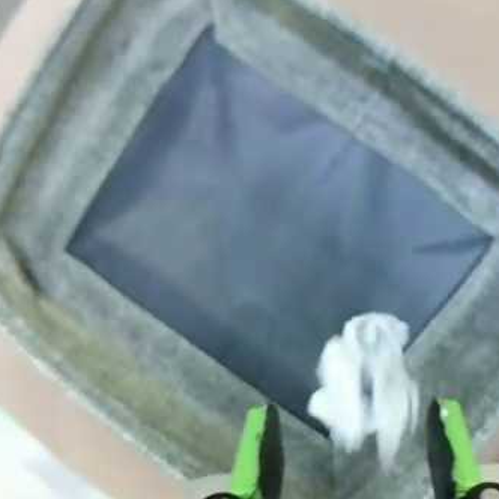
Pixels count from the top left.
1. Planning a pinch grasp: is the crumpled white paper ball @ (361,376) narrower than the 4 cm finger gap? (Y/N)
N.
